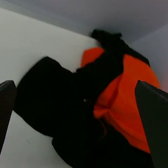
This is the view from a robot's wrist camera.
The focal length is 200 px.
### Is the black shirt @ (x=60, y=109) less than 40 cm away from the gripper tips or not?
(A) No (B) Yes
B

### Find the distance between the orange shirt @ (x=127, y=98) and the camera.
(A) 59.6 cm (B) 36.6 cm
B

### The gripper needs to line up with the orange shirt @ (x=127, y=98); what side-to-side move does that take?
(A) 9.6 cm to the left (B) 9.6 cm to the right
B

